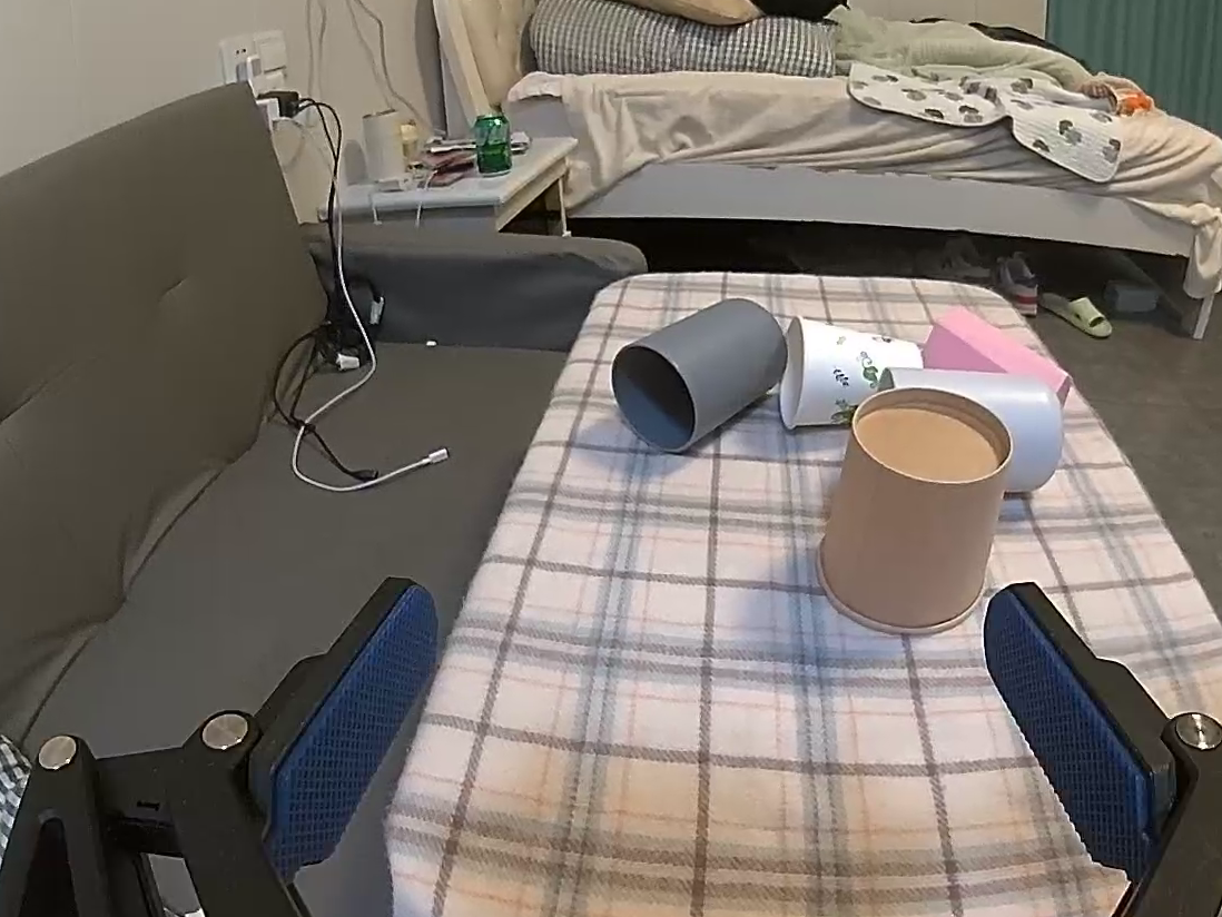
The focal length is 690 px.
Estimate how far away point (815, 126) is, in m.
1.511
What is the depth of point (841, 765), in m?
0.240
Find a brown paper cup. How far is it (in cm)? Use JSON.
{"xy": [915, 512], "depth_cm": 26.8}
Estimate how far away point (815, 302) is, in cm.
60.8
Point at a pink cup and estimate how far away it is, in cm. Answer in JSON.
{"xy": [991, 351], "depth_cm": 41.8}
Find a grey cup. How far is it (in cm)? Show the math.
Location: (698, 375)
Endpoints: (676, 321), (729, 425)
Apparent size = √((729 - 676)² + (425 - 321)²) = 117 px
Real size ≈ 7.1 cm
Distance = focal length · real size / apparent size = 690 · 7.1 / 117 = 41.9 cm
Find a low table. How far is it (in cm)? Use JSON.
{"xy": [690, 701], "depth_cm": 26.9}
